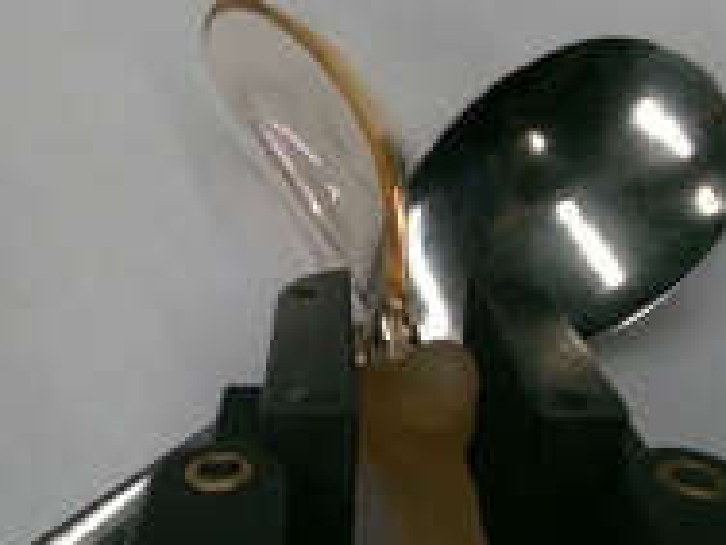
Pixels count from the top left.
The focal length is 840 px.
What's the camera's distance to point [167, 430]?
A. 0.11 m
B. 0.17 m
A
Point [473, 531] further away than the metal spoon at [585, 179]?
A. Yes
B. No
B
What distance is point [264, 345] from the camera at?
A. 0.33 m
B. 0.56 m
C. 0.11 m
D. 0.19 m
C
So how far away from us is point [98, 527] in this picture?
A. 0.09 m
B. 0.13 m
A
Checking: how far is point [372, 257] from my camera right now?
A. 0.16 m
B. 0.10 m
B
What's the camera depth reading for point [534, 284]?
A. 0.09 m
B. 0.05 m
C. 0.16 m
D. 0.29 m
A
